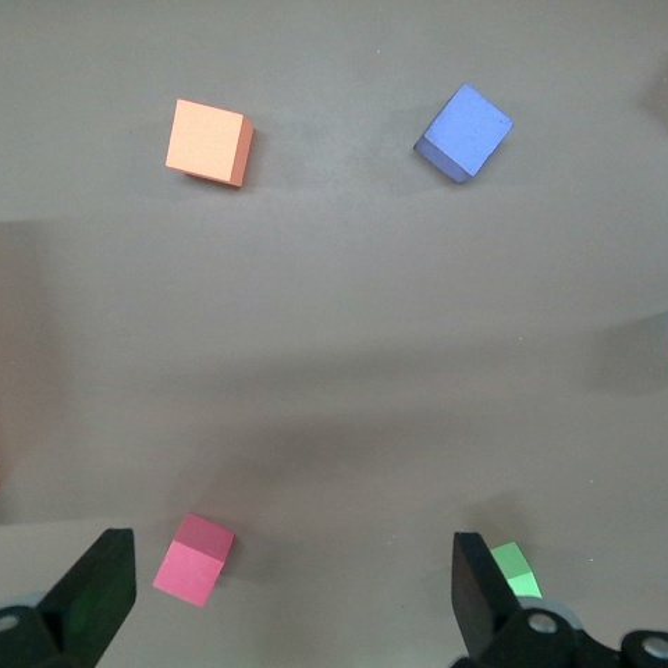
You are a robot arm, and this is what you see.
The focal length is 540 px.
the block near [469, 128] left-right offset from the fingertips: Right 13 cm
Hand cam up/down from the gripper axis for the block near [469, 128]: Up
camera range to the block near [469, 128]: 47 cm
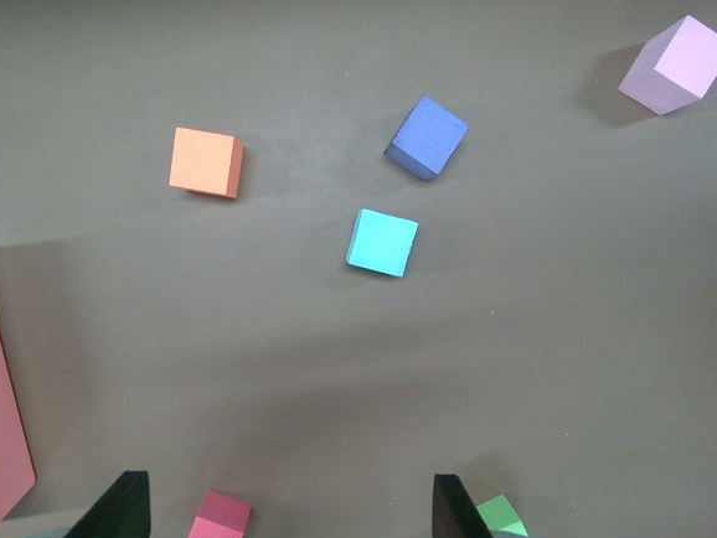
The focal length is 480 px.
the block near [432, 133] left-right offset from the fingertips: Right 12 cm
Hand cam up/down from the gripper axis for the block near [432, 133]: Up
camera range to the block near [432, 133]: 48 cm
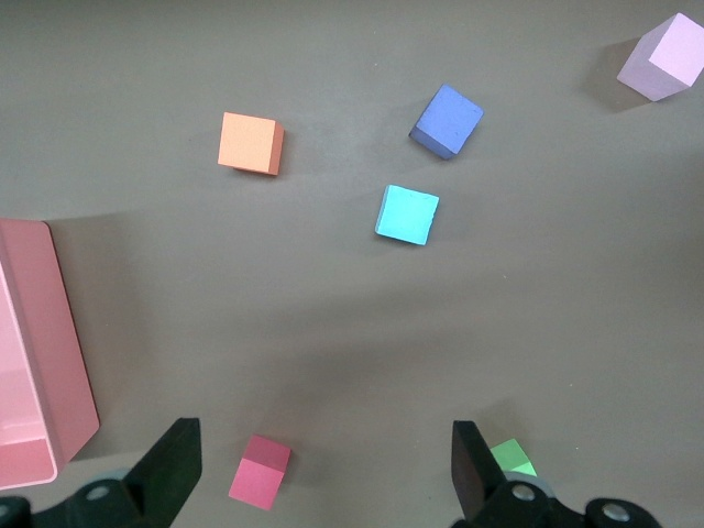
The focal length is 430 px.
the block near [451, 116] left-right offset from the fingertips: Right 12 cm
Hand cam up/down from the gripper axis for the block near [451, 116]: Up
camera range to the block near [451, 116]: 48 cm
